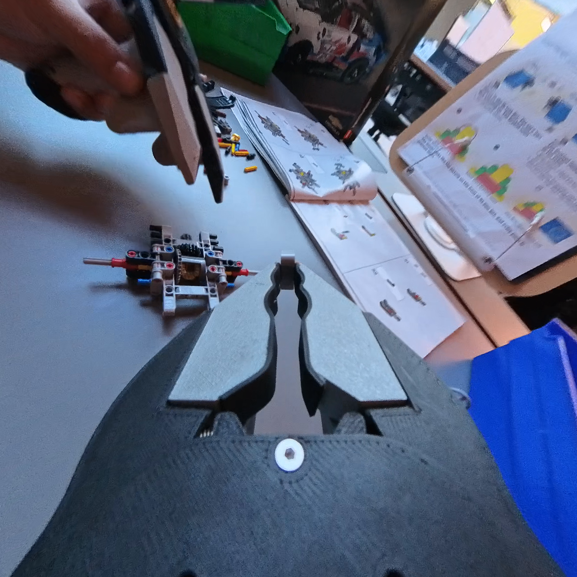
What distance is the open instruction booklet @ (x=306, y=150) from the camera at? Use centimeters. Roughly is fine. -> 43 centimeters
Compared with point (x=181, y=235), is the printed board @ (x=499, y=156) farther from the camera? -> yes
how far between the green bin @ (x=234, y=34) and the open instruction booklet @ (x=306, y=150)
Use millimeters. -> 235 millimeters
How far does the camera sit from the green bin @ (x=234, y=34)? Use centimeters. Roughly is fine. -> 42 centimeters
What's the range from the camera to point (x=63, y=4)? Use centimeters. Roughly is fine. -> 14 centimeters
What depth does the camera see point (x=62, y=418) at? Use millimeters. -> 134 millimeters
